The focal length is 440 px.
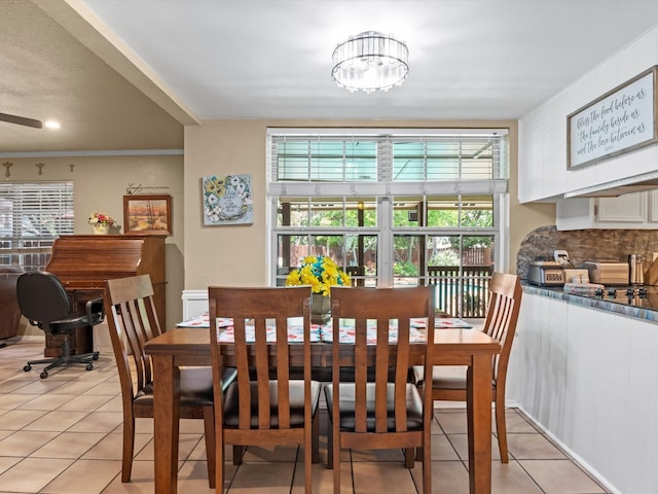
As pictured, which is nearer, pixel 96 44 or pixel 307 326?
pixel 307 326

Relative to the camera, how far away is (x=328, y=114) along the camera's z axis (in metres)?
3.63

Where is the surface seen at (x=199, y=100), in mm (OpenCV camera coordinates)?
(-969, -1100, 3273)

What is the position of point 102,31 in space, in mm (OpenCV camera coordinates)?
(-1106, -1051, 2127)

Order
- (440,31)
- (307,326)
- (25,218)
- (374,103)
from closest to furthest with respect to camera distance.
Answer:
(307,326), (440,31), (374,103), (25,218)

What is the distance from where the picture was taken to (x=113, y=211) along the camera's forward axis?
5555 millimetres

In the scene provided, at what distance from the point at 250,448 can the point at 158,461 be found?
2.55ft

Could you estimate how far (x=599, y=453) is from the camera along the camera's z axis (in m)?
2.29

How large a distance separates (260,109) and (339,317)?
2280 mm

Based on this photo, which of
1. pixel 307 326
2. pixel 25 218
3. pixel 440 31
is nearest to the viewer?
pixel 307 326

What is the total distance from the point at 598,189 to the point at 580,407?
1310 millimetres

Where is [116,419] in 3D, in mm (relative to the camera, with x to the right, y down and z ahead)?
(-1507, 1223, 3096)

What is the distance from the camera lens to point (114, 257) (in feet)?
15.9

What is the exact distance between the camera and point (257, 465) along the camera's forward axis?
2.44 metres

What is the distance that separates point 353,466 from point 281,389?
0.90 metres

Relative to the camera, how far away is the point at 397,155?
153 inches

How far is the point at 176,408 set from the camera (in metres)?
2.03

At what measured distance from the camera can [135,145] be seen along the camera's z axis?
5.27 meters

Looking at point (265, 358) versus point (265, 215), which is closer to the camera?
point (265, 358)

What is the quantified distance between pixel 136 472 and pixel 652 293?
10.6 ft

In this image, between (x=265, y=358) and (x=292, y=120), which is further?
(x=292, y=120)

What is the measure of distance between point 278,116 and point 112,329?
224 centimetres

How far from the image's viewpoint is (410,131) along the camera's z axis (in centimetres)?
378
